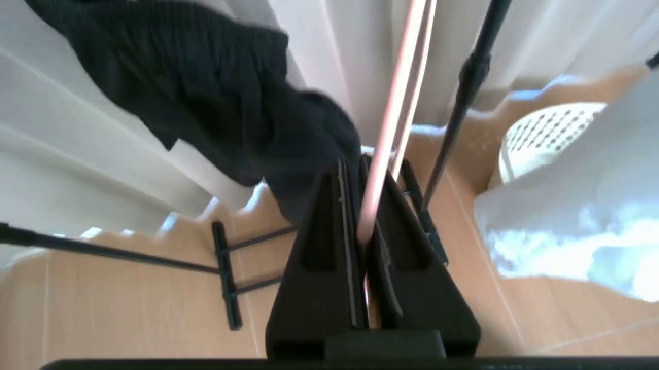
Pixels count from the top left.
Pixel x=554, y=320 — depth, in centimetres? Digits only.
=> 102.4
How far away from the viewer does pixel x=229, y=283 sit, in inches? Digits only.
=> 48.6
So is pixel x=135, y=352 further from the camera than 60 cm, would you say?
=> yep
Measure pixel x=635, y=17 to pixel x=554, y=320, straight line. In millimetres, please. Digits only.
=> 928
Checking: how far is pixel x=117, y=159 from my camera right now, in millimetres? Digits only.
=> 895
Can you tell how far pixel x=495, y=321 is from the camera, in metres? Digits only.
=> 1.048
